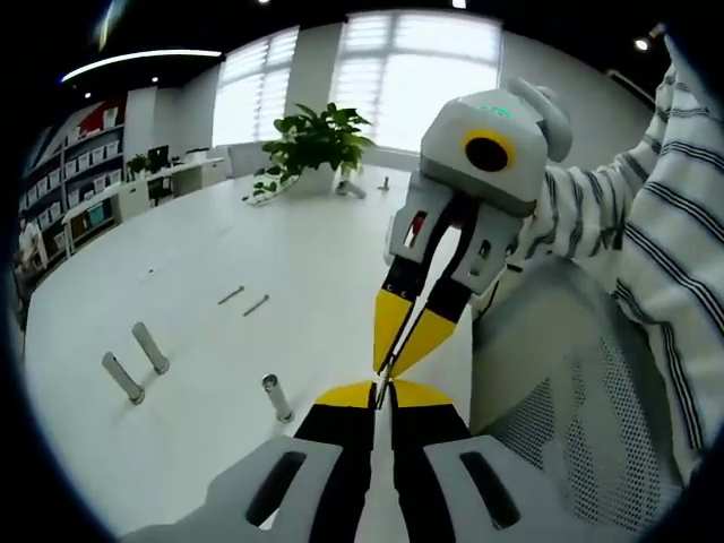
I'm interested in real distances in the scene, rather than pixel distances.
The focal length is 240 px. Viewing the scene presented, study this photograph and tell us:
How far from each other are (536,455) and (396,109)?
2.68 meters

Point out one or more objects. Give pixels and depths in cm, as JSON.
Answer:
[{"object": "potted plant", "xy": [311, 143], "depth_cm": 73.9}]

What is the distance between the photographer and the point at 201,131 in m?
2.87

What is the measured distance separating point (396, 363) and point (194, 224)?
68.6 centimetres

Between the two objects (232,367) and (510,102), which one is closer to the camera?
(510,102)

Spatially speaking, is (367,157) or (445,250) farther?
(367,157)

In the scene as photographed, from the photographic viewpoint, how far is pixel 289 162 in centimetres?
74.6

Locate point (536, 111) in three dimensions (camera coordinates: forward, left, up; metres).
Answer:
(0.088, -0.088, 0.093)

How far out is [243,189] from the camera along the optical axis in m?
0.86

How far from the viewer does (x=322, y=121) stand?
0.74 metres

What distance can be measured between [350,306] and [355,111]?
0.71 meters

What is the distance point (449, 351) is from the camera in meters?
0.29

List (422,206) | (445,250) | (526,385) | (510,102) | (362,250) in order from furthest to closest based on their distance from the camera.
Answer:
(445,250), (362,250), (526,385), (422,206), (510,102)

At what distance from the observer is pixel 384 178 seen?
1.37 m

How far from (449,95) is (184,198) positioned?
2.39m

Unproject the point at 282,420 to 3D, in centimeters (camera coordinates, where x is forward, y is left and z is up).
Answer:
(18.1, 8.9, -13.2)

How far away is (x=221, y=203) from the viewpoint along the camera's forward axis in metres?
0.69

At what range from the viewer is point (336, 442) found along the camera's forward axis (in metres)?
0.06
